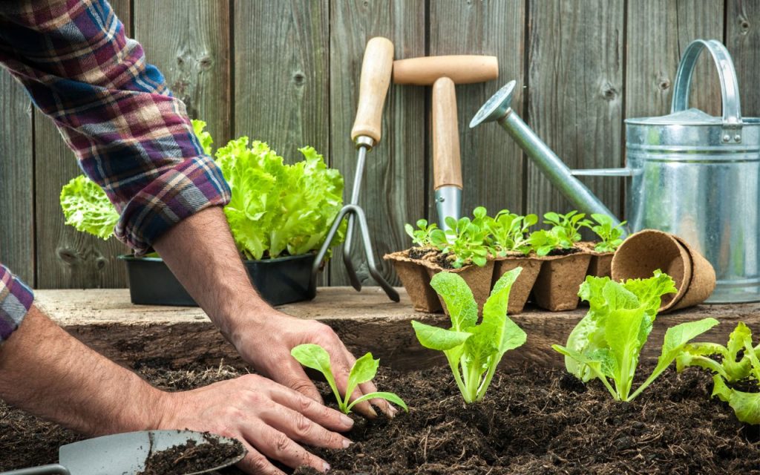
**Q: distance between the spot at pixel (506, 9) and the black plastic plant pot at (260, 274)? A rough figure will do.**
0.5 metres

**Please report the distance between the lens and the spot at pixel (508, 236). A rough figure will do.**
1.4 metres

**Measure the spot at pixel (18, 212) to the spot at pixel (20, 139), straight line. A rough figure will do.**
0.1 metres

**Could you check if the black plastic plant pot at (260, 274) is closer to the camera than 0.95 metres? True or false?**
False

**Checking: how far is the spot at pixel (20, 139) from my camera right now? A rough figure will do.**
1.6 metres

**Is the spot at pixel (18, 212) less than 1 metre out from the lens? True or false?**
False

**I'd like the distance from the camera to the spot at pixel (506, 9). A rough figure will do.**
1.6 metres

